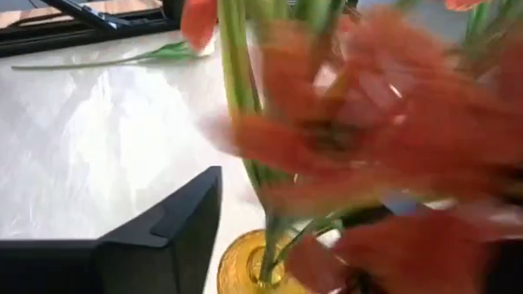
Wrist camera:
Quick one: lateral offset from the jaws to the yellow vase near (241, 259)?
=> 23 millimeters left
To aim the TCP right at the yellow vase near (241, 259), is that up or down in the image?
=> down
If the hand keeps moving straight where it points, how far until the fingertips are level with the yellow vase near (241, 259)?
=> 64 millimeters
